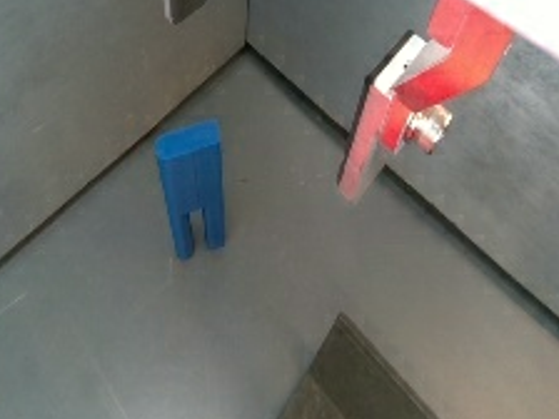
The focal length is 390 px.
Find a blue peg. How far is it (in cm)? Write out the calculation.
Pixel: (190, 160)
Edges: (165, 194), (220, 185)
Size in pixels = √((220 - 165)² + (194 - 185)²) = 56 px
True size ≈ 3.6 cm
Distance from the camera = focal length · true size / size in pixels = 390 · 3.6 / 56 = 25.1 cm
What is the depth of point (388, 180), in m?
0.343
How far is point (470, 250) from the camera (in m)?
0.311
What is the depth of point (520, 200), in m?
0.287
